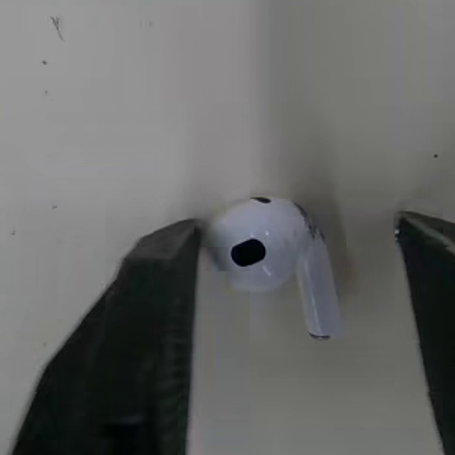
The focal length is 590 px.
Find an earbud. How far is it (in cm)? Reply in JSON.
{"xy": [261, 241], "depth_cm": 9.8}
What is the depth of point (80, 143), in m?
0.098
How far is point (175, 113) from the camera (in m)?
0.096
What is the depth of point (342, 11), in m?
0.091
